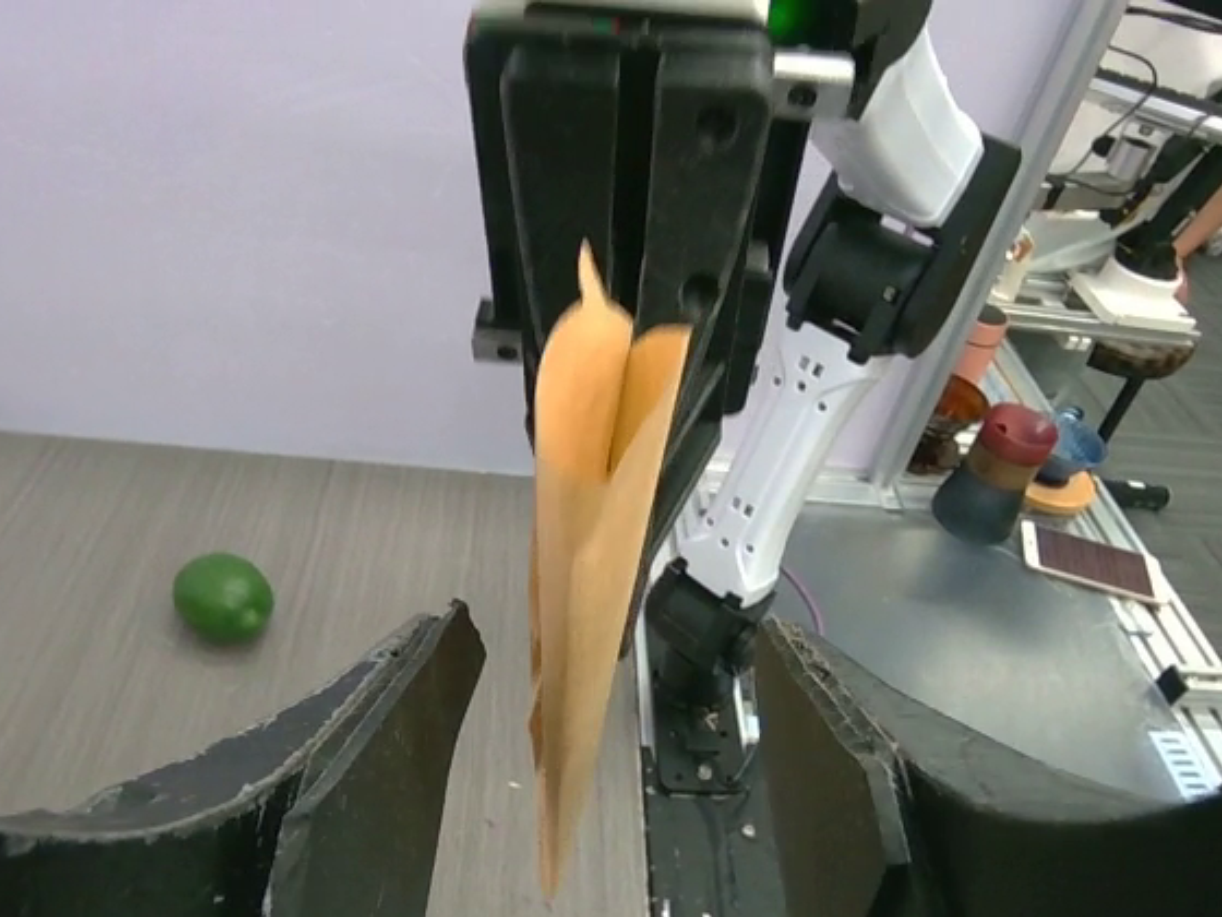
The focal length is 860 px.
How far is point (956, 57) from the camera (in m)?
0.678
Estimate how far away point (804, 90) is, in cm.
17.6
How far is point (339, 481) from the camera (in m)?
0.846
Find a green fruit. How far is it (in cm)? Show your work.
Pixel: (223, 599)
Edges: (188, 562), (259, 633)
Apparent span = sqrt((259 - 188)**2 + (633 - 562)**2) = 100 px
Actual span ~ 7.9 cm
Distance from the camera = focal length * actual span / apparent span = 860 * 7.9 / 100 = 67.9 cm
